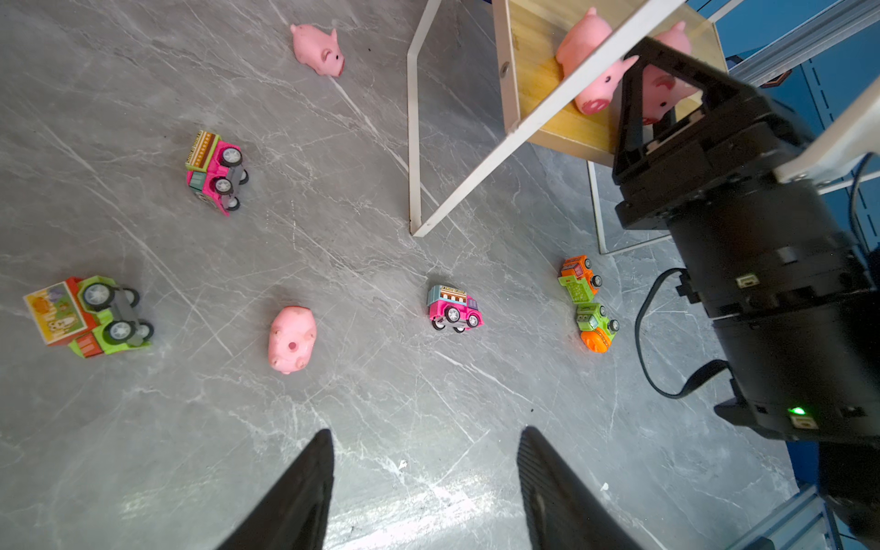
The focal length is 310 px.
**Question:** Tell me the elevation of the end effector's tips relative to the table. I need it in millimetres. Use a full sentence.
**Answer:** To bring its tips level with the table, the hand must descend 176 mm.

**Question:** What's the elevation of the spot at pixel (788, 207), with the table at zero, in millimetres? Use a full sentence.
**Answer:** The spot at pixel (788, 207) is 223 mm above the table.

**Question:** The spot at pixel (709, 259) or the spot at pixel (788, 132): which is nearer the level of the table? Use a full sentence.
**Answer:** Of the spot at pixel (709, 259) and the spot at pixel (788, 132), the spot at pixel (709, 259) is lower.

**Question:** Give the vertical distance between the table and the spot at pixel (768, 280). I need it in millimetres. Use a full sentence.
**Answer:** Relative to the table, the height of the spot at pixel (768, 280) is 212 mm.

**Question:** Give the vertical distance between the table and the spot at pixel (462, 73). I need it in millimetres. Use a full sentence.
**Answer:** Relative to the table, the height of the spot at pixel (462, 73) is 0 mm.

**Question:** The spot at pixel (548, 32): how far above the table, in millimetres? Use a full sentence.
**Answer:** Relative to the table, the height of the spot at pixel (548, 32) is 161 mm.

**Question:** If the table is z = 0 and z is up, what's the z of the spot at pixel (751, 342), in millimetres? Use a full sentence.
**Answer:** The spot at pixel (751, 342) is 200 mm above the table.

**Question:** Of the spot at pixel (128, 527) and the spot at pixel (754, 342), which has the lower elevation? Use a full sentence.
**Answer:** Of the spot at pixel (128, 527) and the spot at pixel (754, 342), the spot at pixel (128, 527) is lower.

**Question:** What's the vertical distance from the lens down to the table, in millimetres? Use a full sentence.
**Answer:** The lens's height over the table is 270 mm.

